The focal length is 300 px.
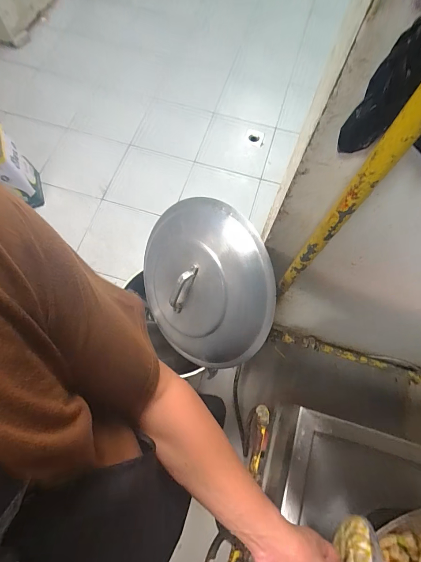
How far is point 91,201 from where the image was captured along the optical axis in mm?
1548

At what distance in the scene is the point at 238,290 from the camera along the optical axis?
0.625 metres

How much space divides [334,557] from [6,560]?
41.3 cm

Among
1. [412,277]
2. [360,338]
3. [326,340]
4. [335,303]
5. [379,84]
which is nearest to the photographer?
[379,84]

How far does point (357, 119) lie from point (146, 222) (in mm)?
1357

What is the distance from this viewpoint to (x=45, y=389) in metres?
0.201

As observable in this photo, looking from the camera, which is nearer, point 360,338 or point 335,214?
point 335,214

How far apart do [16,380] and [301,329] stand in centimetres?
96.6

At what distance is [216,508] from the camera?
0.371m

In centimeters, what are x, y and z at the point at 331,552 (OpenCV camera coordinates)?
(16.2, 36.4, 39.6)

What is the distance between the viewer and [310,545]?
1.291 ft

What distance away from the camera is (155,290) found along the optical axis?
75.3cm

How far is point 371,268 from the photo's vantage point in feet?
1.822

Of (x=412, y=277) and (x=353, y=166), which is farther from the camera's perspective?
(x=412, y=277)

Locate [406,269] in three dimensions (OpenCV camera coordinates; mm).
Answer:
(364, -21, 549)

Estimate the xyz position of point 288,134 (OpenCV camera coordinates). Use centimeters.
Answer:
(40.9, -76.7, 154.4)

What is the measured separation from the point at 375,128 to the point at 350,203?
0.078 m

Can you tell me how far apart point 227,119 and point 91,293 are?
5.410 ft

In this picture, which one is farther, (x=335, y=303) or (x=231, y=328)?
(x=335, y=303)

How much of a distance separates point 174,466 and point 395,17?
18.75 inches

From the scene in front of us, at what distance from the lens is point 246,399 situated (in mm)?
1326

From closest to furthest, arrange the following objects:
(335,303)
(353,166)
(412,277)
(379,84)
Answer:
(379,84) → (353,166) → (412,277) → (335,303)

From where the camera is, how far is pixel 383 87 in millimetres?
243
